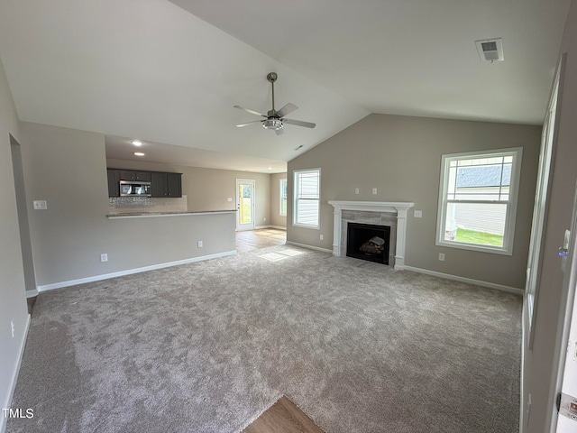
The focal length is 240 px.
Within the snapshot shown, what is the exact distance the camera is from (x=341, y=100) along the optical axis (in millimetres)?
4094

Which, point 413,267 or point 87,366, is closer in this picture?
point 87,366

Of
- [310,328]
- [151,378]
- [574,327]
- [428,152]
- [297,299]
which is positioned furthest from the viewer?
[428,152]

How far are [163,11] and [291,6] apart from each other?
122cm

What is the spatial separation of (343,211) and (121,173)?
552 centimetres

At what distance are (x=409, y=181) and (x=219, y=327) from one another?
396 centimetres

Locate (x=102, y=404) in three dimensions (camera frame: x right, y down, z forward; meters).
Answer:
(-1.24, 1.26, 1.59)

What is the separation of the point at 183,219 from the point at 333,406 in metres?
4.16

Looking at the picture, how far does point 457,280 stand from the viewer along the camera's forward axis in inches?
154

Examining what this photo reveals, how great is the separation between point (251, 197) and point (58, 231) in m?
6.30

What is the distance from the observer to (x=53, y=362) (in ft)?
6.53

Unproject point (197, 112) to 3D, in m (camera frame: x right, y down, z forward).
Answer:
(-1.38, -1.59, 3.62)

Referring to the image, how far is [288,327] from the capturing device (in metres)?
2.50

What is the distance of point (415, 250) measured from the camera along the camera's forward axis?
4.38m

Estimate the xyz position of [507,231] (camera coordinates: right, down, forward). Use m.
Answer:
(3.20, 0.22, 3.47)

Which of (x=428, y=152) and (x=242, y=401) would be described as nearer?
(x=242, y=401)

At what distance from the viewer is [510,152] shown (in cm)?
341

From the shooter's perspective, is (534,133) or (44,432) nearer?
(44,432)

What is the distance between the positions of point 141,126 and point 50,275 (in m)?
2.57

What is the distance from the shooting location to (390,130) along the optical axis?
4.54 m

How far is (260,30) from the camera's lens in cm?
233

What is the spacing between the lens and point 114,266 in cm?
399

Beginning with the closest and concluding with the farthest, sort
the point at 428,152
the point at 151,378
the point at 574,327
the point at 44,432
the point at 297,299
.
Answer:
the point at 574,327, the point at 44,432, the point at 151,378, the point at 297,299, the point at 428,152
